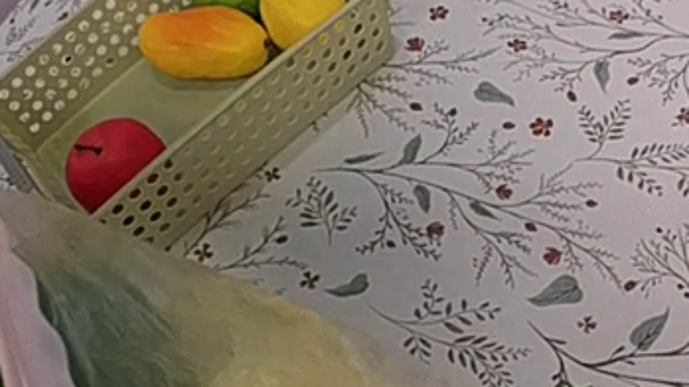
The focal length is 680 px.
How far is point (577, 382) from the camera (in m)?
0.36
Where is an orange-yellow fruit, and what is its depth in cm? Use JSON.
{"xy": [206, 40], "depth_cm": 50.1}
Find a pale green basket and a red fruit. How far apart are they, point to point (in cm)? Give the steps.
Pale green basket: at (222, 129), depth ≈ 43.0 cm
Red fruit: at (109, 156), depth ≈ 45.0 cm
Offset in the image plane ≈ 8.0 cm
Depth offset = 45.0 - 43.0 = 2.0 cm
Straight-line distance = √(offset in the image plane² + depth offset²) = √(8.0² + 2.0²) = 8.2 cm
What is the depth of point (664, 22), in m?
0.43
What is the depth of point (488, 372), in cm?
37.6
